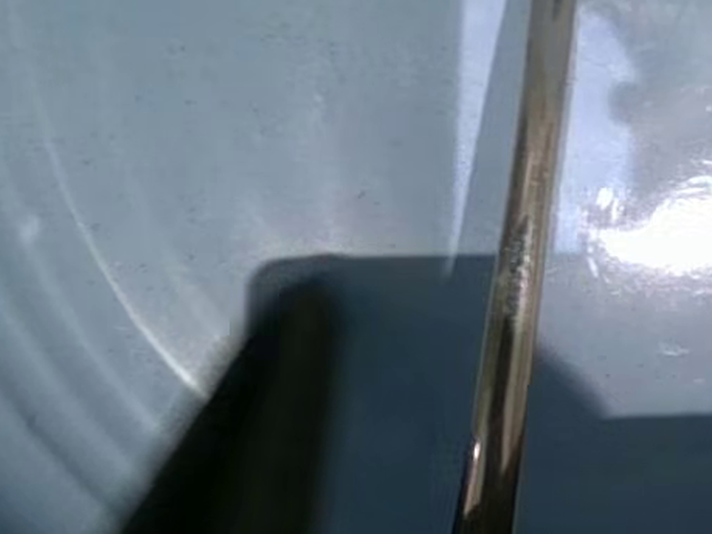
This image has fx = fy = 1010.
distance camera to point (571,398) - 13.1 centimeters
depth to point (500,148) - 13.0 centimeters
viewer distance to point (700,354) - 12.7 centimeters
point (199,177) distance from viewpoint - 13.7 centimeters
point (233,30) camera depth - 13.4 centimeters
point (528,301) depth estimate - 12.8 centimeters
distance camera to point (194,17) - 13.5 centimeters
